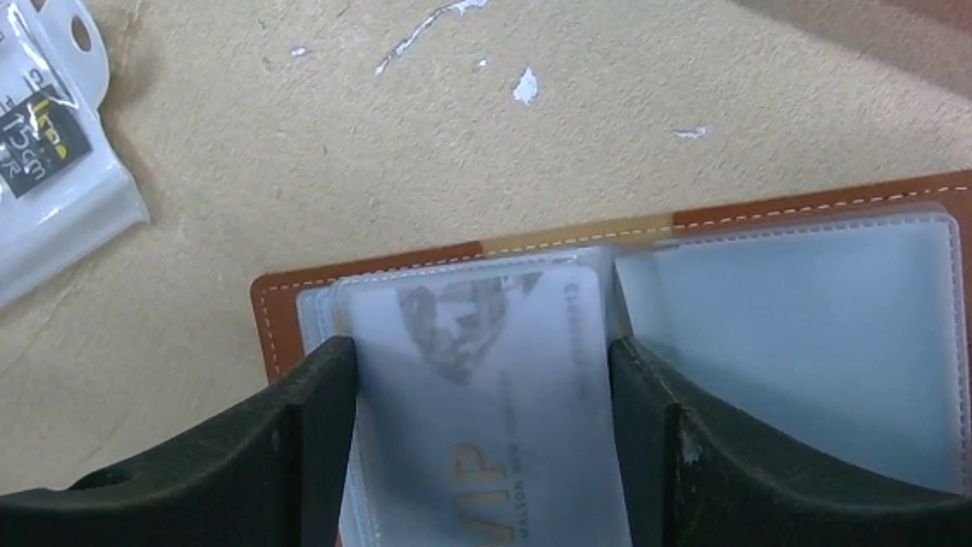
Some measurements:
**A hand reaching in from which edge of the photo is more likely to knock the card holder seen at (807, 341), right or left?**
right

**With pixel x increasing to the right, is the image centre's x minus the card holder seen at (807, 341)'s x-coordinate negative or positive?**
negative

